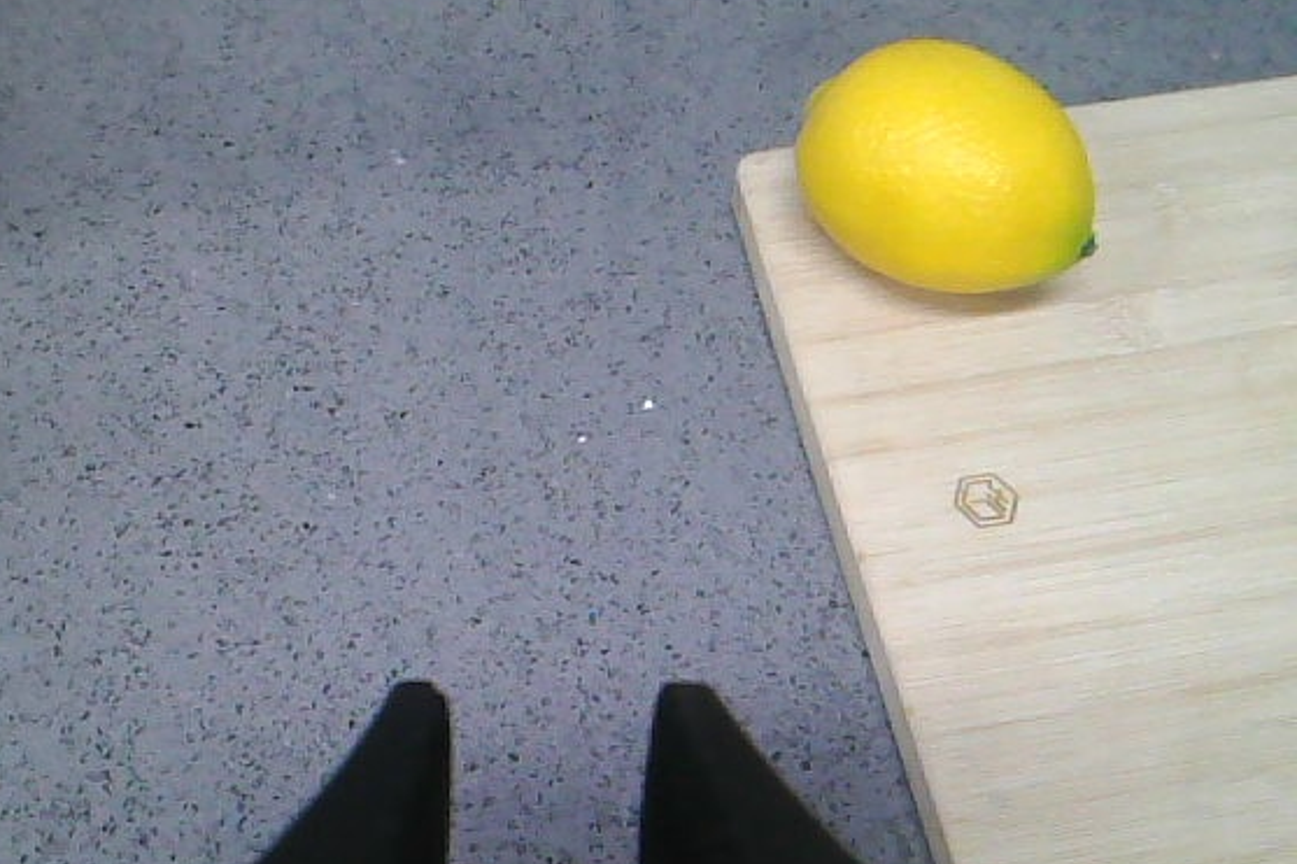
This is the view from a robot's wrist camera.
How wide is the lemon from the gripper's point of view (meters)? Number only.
0.078
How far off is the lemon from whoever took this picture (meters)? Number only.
0.309
